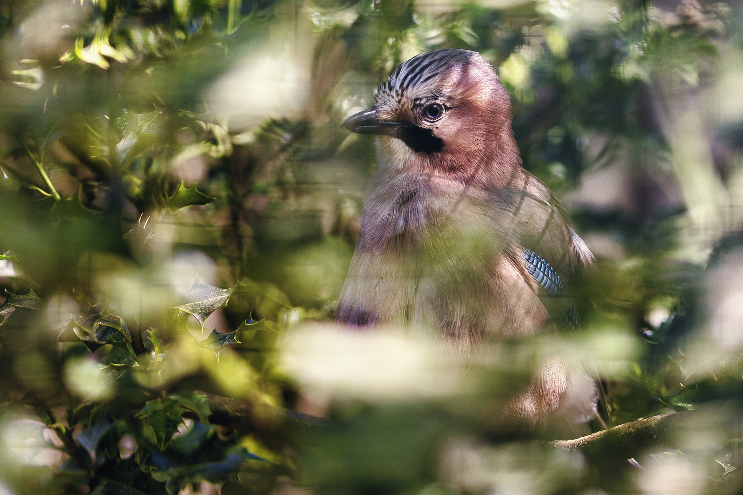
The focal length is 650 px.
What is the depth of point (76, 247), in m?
0.224
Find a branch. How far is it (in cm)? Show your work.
Pixel: (623, 437)
Endpoints: (550, 445), (680, 415)
Apparent size = √((680 − 550)² + (445 − 415)²) = 133 px
Real size ≈ 5.3 cm
Distance = focal length × real size / apparent size = 650 × 5.3 / 133 = 25.9 cm
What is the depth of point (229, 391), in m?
0.262
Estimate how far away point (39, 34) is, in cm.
27.6
